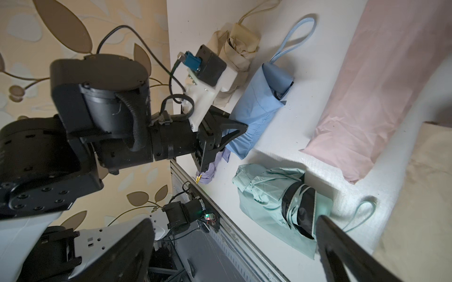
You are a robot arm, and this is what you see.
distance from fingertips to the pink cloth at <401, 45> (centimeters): 19.4
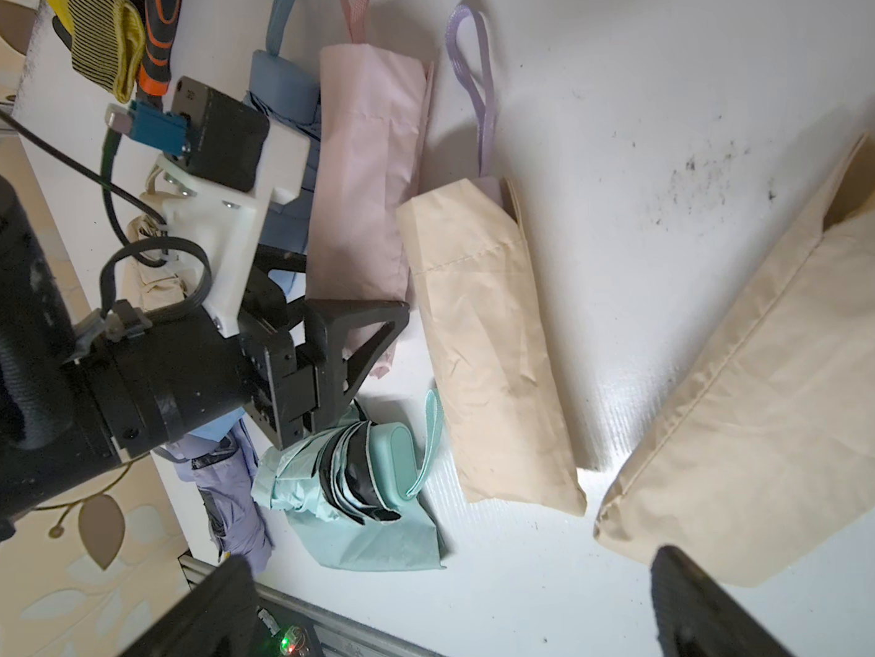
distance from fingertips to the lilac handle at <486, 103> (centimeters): 20.0
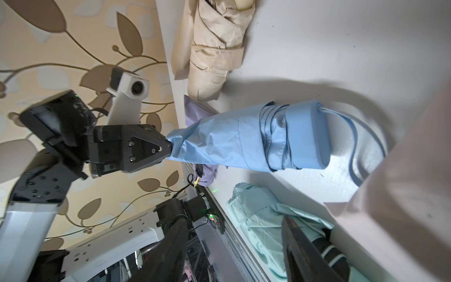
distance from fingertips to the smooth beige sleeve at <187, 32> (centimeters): 21.9
